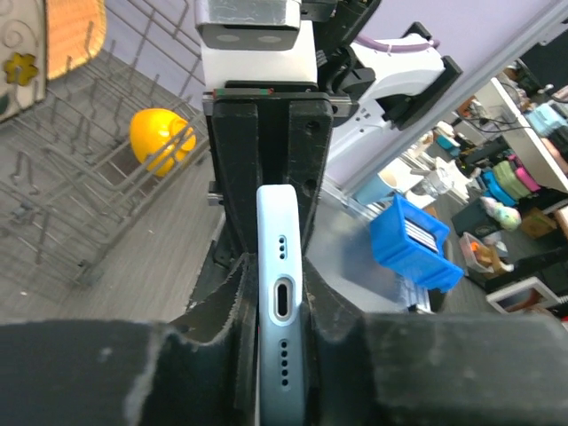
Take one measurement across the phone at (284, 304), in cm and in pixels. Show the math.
Physical size ≈ 1.1 cm
Edge pixels: (259, 305), (300, 304)
Size in the image = √((300 - 259)² + (305 - 304)²) = 41 px
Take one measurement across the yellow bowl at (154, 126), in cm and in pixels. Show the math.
Physical size ≈ 9.0 cm
Edge pixels: (137, 158), (178, 116)
Size in the image = √((178 - 137)² + (158 - 116)²) = 59 px
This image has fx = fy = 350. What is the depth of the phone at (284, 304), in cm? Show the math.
Distance from the camera = focal length × physical size / size in the image = 350 × 1.1 / 41 = 9.4 cm
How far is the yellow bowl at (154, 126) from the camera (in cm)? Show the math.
Distance from the camera = focal length × physical size / size in the image = 350 × 9.0 / 59 = 53.4 cm
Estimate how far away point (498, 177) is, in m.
4.226
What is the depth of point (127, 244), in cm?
51.9
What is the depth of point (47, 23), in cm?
44.7
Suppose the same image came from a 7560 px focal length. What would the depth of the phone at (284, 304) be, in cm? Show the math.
Distance from the camera = focal length × physical size / size in the image = 7560 × 1.1 / 41 = 202.8 cm
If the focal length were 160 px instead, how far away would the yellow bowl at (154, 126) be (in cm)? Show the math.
Distance from the camera = focal length × physical size / size in the image = 160 × 9.0 / 59 = 24.4 cm
